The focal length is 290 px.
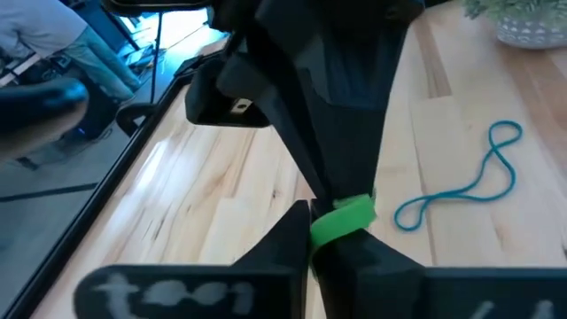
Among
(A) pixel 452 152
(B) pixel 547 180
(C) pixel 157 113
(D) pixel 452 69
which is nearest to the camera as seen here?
(B) pixel 547 180

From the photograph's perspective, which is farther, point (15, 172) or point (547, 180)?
point (15, 172)

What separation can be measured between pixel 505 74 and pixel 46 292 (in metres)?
0.592

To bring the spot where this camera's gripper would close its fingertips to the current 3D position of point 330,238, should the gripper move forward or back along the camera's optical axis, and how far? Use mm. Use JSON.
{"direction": "back", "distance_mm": 32}

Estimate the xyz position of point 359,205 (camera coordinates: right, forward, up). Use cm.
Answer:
(2.2, 8.7, -1.3)

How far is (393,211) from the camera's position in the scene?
0.802ft

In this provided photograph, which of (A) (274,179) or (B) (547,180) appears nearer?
(B) (547,180)

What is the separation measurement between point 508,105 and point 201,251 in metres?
0.334

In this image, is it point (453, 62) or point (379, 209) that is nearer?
point (379, 209)

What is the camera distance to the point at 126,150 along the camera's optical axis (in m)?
0.505

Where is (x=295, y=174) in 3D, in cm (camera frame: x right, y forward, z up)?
(1.1, 32.1, -1.3)

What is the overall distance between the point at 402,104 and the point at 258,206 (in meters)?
0.198

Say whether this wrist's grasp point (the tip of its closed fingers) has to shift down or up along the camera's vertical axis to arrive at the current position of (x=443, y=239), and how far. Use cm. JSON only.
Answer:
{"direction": "down", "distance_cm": 3.9}

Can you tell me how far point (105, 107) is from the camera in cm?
305.3

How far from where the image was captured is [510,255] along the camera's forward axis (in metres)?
0.190

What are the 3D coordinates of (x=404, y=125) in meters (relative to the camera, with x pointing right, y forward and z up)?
(0.126, 0.302, 0.039)

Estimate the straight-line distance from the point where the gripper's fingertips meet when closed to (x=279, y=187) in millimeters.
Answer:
209

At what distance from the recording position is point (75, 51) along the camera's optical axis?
2.617 metres

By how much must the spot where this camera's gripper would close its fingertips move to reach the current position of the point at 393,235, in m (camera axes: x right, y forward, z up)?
(0.078, 0.122, -0.040)

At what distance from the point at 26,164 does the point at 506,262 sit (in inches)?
169.38

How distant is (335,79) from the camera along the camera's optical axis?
9.5 cm

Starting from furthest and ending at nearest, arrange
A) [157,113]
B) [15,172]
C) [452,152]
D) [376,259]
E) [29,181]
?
[15,172], [29,181], [157,113], [452,152], [376,259]

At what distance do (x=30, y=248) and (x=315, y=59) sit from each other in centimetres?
284.9

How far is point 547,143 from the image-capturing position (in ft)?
0.748

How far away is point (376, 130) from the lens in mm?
104

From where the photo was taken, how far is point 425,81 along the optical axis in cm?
33.2

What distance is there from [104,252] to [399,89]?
423 mm
